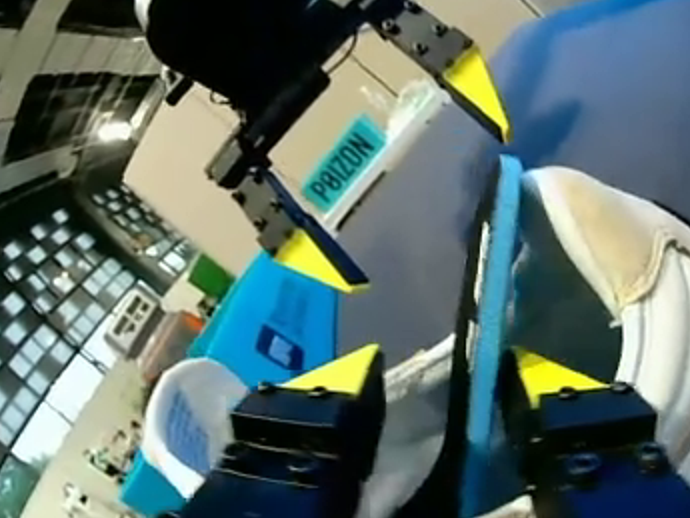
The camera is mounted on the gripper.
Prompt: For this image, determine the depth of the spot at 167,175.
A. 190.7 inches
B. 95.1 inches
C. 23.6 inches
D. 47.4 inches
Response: B

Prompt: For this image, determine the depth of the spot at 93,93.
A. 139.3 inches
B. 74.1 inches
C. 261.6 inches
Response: C

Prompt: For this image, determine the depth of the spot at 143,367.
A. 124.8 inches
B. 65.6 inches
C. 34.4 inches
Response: A

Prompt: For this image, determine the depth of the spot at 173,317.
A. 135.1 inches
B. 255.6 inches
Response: A

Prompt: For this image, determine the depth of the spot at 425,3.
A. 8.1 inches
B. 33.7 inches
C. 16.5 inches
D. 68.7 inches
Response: D

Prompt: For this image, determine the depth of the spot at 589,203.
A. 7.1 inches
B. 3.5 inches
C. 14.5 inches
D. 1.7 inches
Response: B

